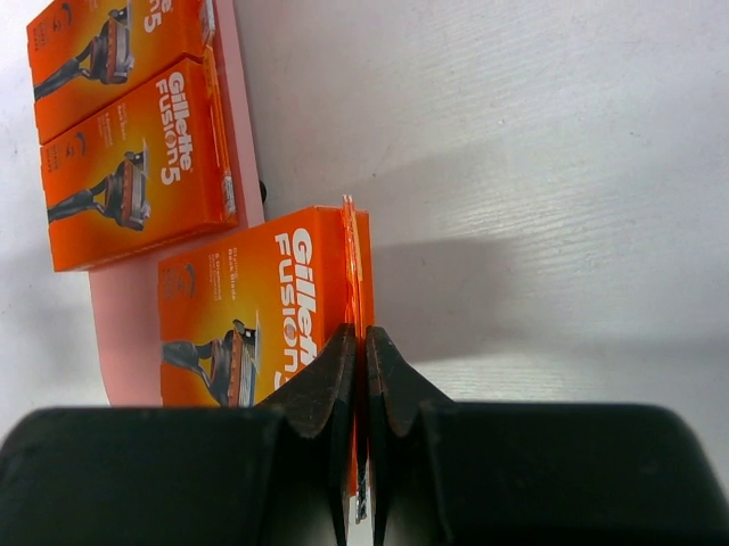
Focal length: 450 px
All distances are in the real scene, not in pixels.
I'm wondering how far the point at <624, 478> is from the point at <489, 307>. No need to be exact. 20 cm
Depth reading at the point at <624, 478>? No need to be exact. 3 cm
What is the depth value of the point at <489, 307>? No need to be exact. 23 cm
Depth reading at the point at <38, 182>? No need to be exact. 44 cm
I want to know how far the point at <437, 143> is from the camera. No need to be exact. 24 cm
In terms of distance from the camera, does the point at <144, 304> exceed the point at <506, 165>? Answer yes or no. yes
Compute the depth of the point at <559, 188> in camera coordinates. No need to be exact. 21 cm
